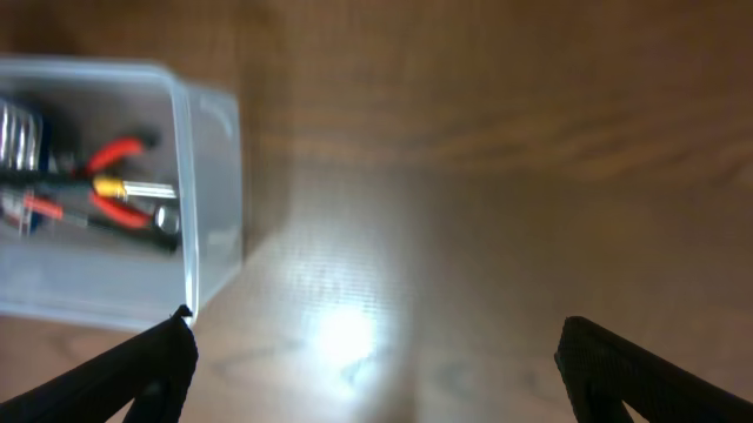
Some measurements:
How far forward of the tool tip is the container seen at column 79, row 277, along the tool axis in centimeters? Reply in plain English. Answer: Roughly 25.9 cm ahead of the tips.
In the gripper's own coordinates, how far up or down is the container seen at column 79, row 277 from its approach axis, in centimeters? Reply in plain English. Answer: You'd move 16.0 cm down.
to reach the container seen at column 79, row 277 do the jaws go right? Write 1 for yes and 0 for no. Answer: 0
